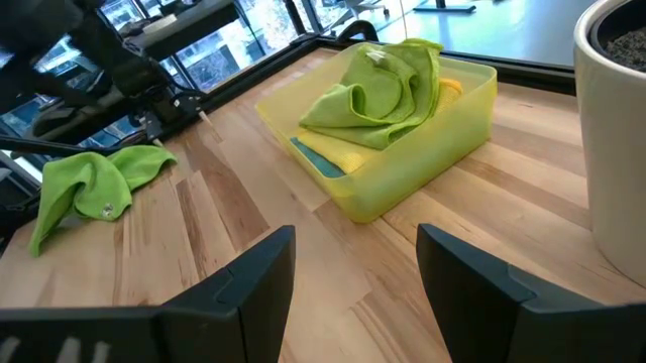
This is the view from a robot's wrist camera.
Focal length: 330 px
How far must I translate sideways so my jaws align with the green towel at (379, 86)? right 1.8 inches
Along the gripper's axis, how far is the green towel at (379, 86) ahead of the jaws? 11.3 inches
how much up/down does the arm need to go, in the end effector's frame, to face the green towel at (379, 86) straight on up 1.1 inches
